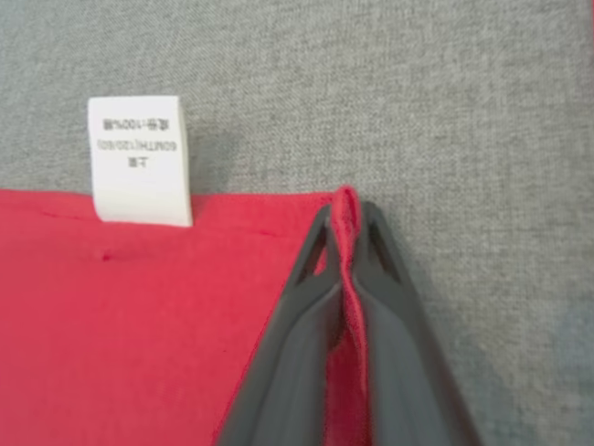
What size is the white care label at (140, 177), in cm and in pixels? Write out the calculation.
Actual size ≈ 3.1 cm
Endpoints: (135, 97), (143, 222)
Apparent size = √((143 − 135)² + (222 − 97)²) = 125 px
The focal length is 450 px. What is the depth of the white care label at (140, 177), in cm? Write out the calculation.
Depth = focal length × actual size ÷ apparent size = 450 × 3.1 ÷ 125 = 11.2 cm
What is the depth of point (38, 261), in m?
0.126
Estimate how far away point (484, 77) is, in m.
0.098
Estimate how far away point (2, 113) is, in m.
0.166
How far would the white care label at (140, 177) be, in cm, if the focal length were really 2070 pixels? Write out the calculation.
Depth = focal length × actual size ÷ apparent size = 2070 × 3.1 ÷ 125 = 51.3 cm
